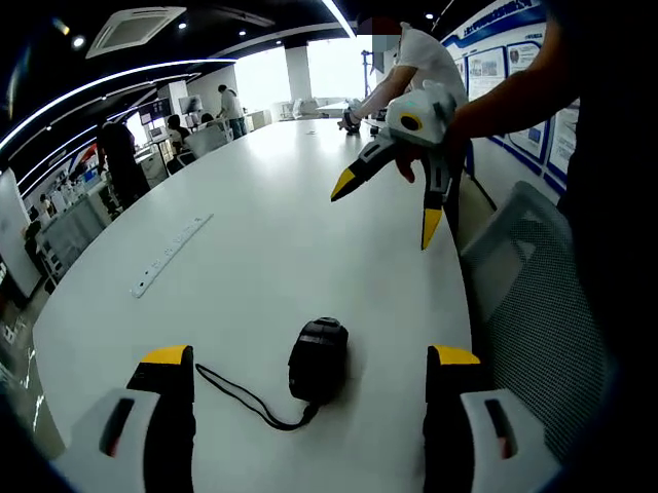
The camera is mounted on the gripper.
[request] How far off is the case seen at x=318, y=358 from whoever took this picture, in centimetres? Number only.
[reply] 16.5
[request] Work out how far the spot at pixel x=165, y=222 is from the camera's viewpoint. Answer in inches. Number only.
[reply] 20.6
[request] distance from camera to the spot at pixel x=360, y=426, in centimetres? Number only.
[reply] 17.2
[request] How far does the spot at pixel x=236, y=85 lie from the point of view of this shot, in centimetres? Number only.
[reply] 429.4
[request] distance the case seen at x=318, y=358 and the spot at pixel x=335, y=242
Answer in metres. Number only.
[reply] 0.256
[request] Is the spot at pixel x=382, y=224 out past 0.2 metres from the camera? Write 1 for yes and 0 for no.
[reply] 1
